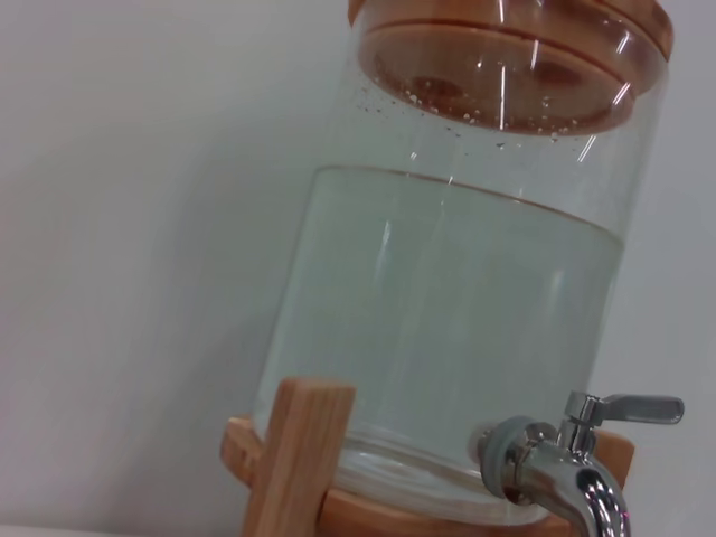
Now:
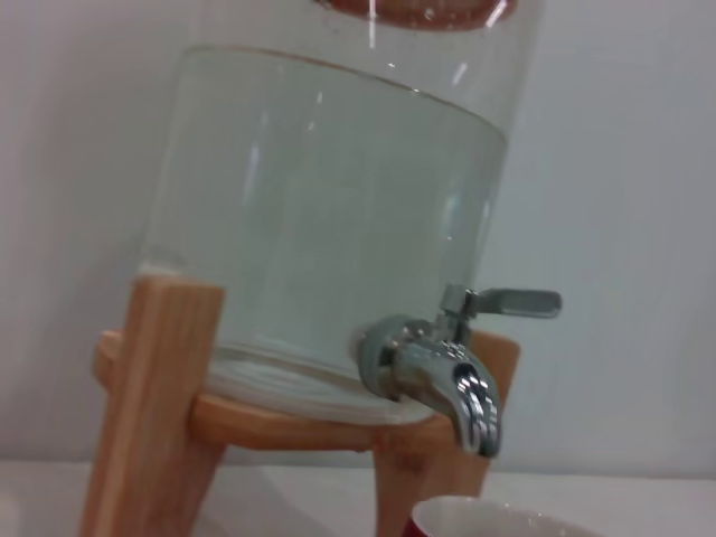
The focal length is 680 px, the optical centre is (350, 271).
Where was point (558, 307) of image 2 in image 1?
[680, 413]
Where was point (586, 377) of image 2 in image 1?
[685, 464]
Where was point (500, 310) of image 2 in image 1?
[624, 417]
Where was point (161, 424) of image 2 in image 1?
[297, 518]
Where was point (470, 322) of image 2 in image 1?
[594, 429]
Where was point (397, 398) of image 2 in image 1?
[517, 500]
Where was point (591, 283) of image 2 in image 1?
[688, 366]
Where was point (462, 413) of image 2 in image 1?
[590, 520]
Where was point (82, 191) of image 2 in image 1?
[203, 279]
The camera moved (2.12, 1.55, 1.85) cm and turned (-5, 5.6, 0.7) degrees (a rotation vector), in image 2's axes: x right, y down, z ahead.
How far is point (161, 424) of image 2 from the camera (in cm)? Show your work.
Same point in image 1: (297, 518)
Lens distortion: small
Without the rotation = (297, 518) rotated by (5, -5.6, -0.7) degrees = (234, 456)
Disparity in x = 234 − 161 = 73 px
Pixels from centre = 234 − 350 = -116 px
Depth = (focal length × move right − pixels from centre × move ahead) ÷ disparity = (680 × 2.12 − (-116) × 1.85) ÷ 73 = (1441.6 − (-214.6)) ÷ 73 = 1656.2 ÷ 73 = 22.7 cm
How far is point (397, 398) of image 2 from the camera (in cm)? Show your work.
Same point in image 1: (517, 500)
Lens distortion: small
Without the rotation = (517, 500) rotated by (5, -5.6, -0.7) degrees = (447, 430)
Disparity in x = 447 − 397 = 50 px
Pixels from centre = 447 − 350 = 97 px
Depth = (focal length × move right − pixels from centre × move ahead) ÷ disparity = (680 × 2.12 − 97 × 1.85) ÷ 50 = (1441.6 − 179.45) ÷ 50 = 1262.15 ÷ 50 = 25.2 cm
